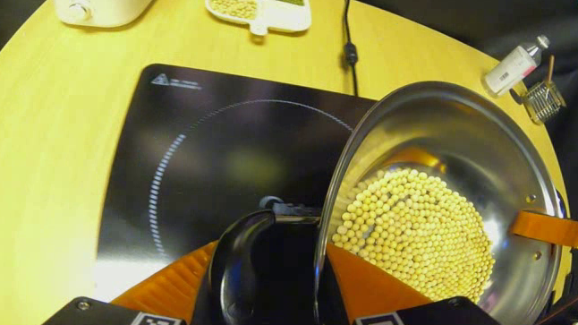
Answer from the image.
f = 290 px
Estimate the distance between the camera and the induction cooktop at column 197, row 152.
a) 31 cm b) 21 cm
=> b) 21 cm
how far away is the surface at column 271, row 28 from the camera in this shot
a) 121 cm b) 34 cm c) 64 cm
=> b) 34 cm
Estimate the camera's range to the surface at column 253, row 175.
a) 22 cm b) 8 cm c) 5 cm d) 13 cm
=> a) 22 cm
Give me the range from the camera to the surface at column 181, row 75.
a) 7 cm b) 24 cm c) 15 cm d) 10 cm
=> b) 24 cm
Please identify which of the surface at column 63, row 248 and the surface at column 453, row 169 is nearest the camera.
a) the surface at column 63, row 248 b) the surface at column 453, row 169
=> a) the surface at column 63, row 248
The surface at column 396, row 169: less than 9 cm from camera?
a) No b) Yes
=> a) No
